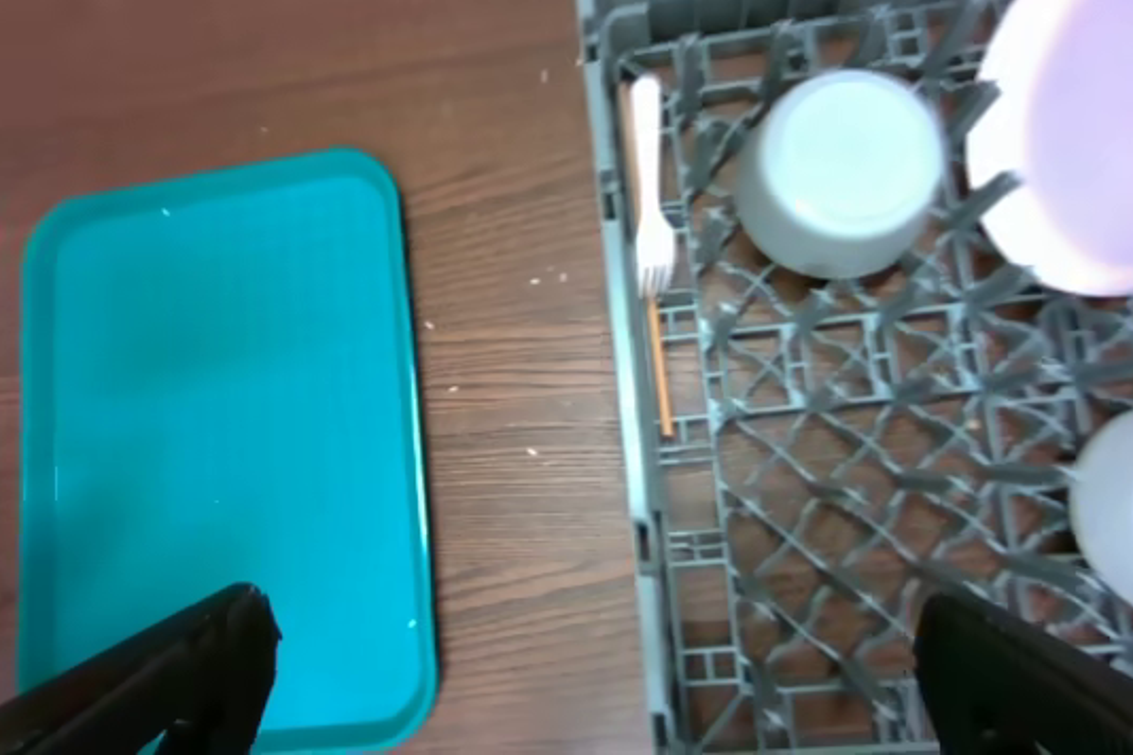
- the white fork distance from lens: 0.44 metres
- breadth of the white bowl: 0.10 metres
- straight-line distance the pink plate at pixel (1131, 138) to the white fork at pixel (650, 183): 0.25 metres
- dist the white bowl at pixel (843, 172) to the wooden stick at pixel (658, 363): 0.15 metres
